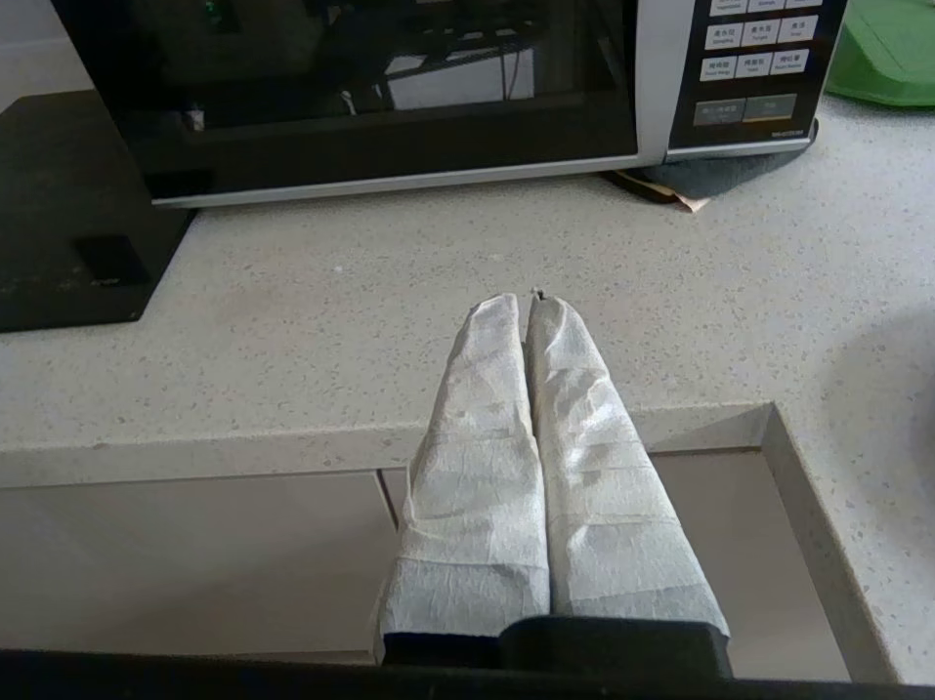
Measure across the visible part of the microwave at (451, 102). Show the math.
True size ≈ 48.5 cm
Endpoints: (103, 102), (817, 102)
Size in the image = 817 − 103 = 714 px
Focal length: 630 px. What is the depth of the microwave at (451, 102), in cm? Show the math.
Depth = focal length × true size / size in the image = 630 × 48.5 / 714 = 42.8 cm
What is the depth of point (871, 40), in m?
0.53
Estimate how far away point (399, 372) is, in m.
0.36
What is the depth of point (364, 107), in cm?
43.3
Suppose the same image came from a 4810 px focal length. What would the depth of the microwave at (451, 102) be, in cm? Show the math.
Depth = focal length × true size / size in the image = 4810 × 48.5 / 714 = 326.7 cm
